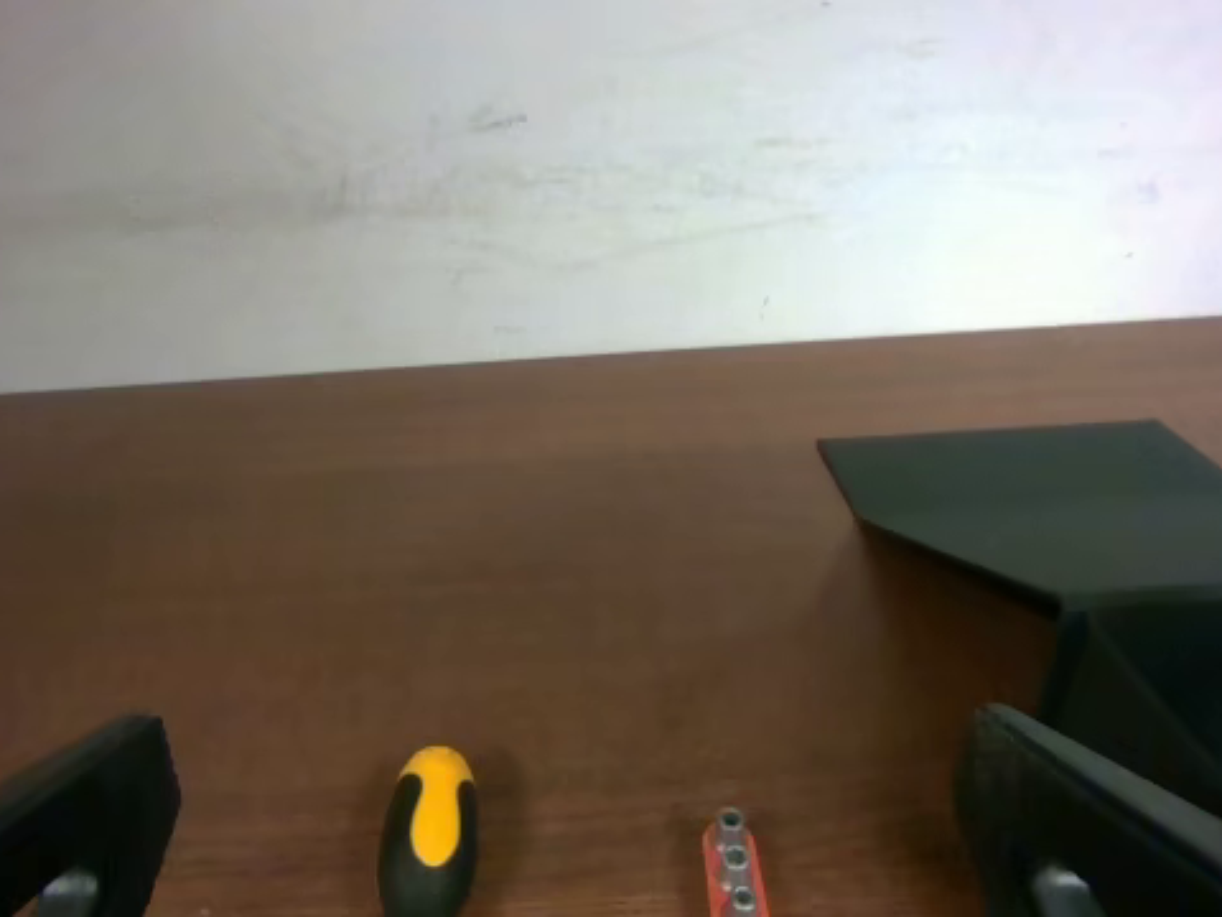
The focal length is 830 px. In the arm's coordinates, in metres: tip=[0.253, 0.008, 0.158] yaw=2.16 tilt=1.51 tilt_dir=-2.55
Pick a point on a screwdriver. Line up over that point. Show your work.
Screwdriver: pixel (428, 836)
Where the gripper would land: below the image
Gap right in the image: about -0.048 m
Gap up in the image: about 0.091 m
Image right, in the arm's axes = (cos(yaw), sin(yaw)) = (cos(2.16), sin(2.16)) = (-0.556, 0.831)
Image up, in the arm's axes = (-sin(yaw), cos(yaw)) = (-0.831, -0.556)
Move = gap right * image right + gap up * image up = -0.048 * (-0.556, 0.831) + 0.091 * (-0.831, -0.556) = (-0.049, -0.090) m
New position = tip + move = (0.253, 0.008) + (-0.049, -0.090) = (0.204, -0.082) m
Distance to move = sqrt((-0.049)^2 + (-0.090)^2) = 0.102 m
Lined up before the move (within 0.02 m)? 0.102 >= 0.02, so no
